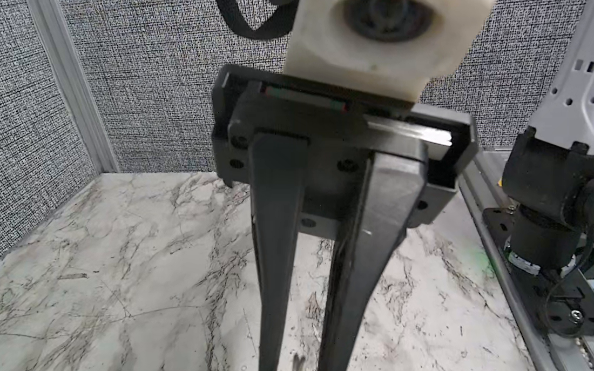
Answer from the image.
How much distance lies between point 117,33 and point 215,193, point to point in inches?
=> 13.6 inches.
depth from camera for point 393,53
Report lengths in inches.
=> 3.3 inches.
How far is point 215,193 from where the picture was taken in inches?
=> 25.7 inches.
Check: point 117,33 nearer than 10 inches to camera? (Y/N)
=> N.
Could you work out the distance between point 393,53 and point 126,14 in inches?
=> 28.9 inches.
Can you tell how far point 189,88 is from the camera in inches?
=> 28.7 inches.
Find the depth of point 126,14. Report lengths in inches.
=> 26.7 inches.
